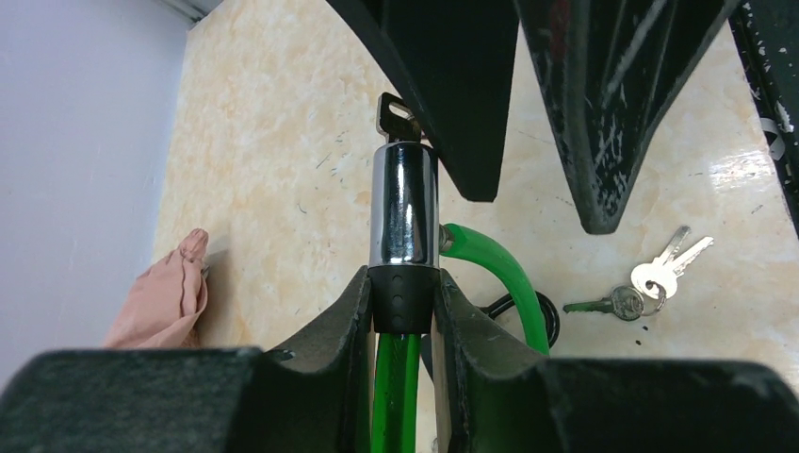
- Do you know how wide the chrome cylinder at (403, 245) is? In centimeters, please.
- 2.0 centimetres
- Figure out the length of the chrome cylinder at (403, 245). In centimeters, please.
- 3.8 centimetres
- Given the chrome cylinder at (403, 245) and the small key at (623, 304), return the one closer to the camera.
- the chrome cylinder
